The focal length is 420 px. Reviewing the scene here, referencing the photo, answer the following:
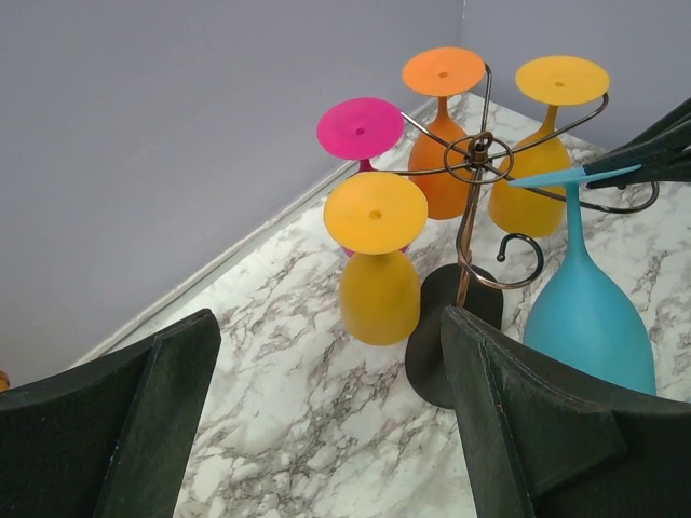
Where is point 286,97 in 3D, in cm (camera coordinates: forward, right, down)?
(66.5, -9.9, -26.3)

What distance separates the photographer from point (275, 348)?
2.058 ft

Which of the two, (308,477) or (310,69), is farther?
(310,69)

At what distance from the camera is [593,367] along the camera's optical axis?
0.252m

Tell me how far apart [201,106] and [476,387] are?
1.881 feet

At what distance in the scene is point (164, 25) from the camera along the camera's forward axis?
1.594 ft

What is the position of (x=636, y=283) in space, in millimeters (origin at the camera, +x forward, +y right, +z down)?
(614, 420, 27)

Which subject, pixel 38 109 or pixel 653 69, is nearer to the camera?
pixel 38 109

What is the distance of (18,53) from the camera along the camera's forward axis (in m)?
0.410

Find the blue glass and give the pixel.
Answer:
[587,318]

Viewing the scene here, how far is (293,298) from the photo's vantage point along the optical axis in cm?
67.4

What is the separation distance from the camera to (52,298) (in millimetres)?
572

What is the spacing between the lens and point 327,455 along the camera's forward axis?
53.3cm

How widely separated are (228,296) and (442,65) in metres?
0.475

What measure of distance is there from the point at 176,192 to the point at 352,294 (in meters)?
0.375

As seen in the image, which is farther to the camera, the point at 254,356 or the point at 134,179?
the point at 254,356

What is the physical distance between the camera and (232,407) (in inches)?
23.00

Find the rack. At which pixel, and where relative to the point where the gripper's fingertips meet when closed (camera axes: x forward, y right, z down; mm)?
(476, 162), offset (198, 112, -103)

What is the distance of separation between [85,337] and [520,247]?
2.277 ft
